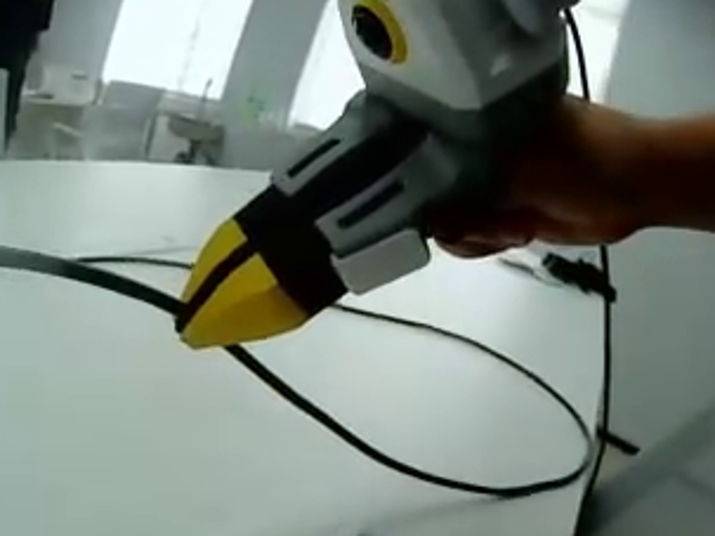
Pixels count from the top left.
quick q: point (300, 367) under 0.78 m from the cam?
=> yes
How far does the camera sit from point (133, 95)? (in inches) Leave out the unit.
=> 117.6
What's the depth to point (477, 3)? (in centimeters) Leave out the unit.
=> 14.2
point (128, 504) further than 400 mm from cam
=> no
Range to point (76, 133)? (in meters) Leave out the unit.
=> 2.471
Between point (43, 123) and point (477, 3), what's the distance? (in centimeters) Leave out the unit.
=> 368.9
